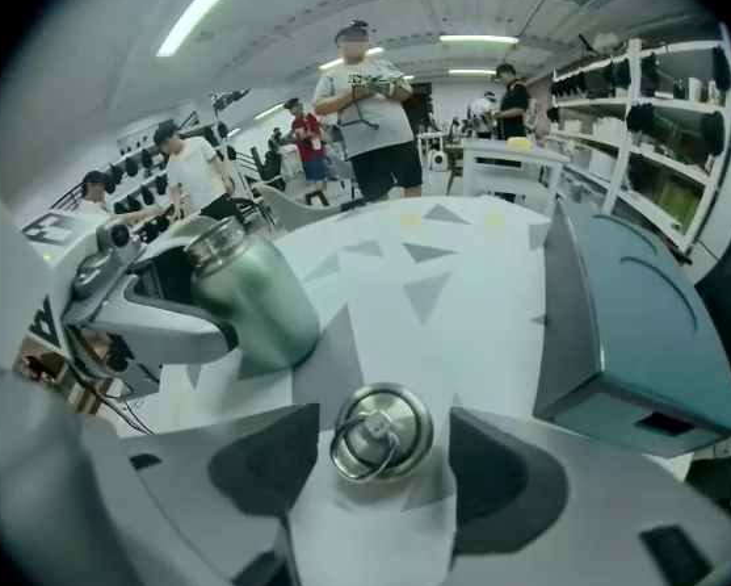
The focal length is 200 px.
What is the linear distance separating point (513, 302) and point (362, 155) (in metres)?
1.45

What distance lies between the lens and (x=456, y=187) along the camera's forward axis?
2651 mm

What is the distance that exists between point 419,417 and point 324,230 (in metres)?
0.35

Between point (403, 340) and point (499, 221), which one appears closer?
point (403, 340)

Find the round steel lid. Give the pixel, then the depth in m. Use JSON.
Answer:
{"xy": [381, 432], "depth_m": 0.082}

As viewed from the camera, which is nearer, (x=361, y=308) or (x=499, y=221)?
(x=361, y=308)

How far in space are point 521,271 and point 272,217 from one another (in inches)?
138.41

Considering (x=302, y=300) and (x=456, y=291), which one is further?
(x=456, y=291)

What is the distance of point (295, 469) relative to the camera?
0.06 metres

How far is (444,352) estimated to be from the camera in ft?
0.46

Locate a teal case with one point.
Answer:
(641,326)

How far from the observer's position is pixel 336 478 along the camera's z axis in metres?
0.09

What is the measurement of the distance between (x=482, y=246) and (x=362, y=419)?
244mm

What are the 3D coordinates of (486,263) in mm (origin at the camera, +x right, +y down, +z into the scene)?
(140, -36, 204)

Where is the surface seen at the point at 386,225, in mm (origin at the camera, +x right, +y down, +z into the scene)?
(34, -115, 324)

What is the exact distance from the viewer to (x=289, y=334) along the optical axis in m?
0.14

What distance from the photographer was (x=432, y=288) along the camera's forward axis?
19.3 cm

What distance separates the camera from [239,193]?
278.5 centimetres

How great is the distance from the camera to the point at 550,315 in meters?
0.12
